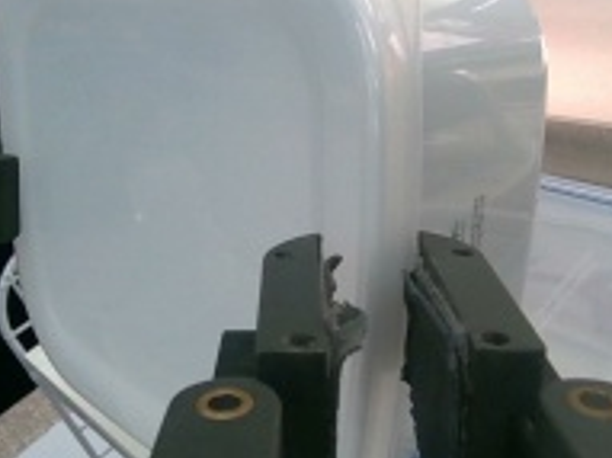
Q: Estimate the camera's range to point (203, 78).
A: 140 mm
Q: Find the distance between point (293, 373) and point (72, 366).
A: 137 mm
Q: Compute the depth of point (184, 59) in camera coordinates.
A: 143 mm
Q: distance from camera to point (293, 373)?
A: 75 mm
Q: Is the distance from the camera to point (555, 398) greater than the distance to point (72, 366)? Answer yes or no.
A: no
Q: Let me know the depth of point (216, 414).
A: 66 mm
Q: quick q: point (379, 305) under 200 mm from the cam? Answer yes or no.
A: yes
